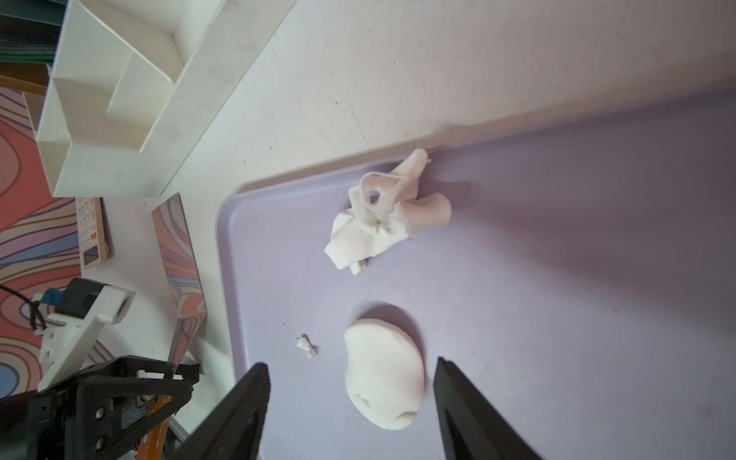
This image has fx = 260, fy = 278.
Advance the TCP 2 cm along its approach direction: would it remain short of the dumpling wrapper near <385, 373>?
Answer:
yes
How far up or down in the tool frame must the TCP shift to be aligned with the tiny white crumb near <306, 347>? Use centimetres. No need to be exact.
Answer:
down by 9 cm
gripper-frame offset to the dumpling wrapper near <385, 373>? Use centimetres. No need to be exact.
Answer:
right by 2 cm, down by 8 cm and forward by 6 cm
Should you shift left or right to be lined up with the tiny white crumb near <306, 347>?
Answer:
left
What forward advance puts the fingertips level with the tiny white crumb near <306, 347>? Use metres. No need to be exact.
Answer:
0.09 m
